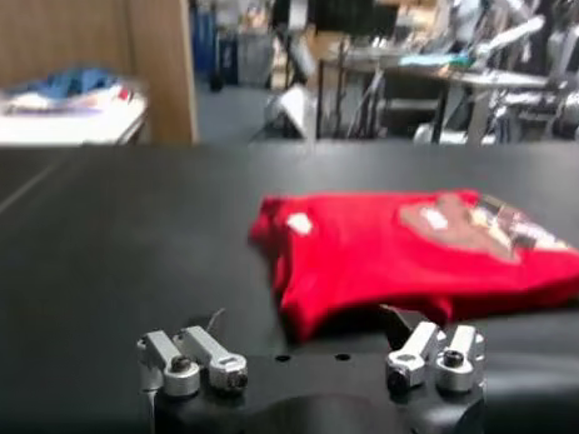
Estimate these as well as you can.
Less than 60 cm from the camera: is that where the shirt near <413, 253> is? Write "missing" for anything that's not in the picture. Answer: Yes
What's the depth to the point at <338, 168> in centimeters? Leave out the unit. Answer: 64.0
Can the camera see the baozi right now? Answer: No
